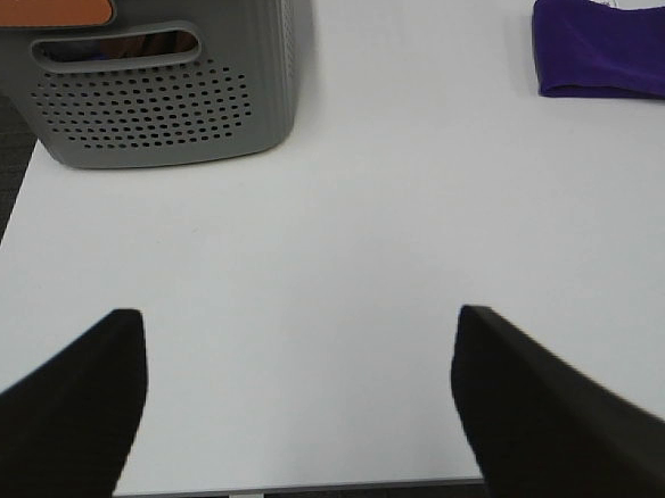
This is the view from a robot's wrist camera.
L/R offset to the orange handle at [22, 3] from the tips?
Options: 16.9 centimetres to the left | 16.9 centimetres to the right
16.9 centimetres to the left
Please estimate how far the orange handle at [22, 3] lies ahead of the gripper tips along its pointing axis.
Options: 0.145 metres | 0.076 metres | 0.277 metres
0.277 metres
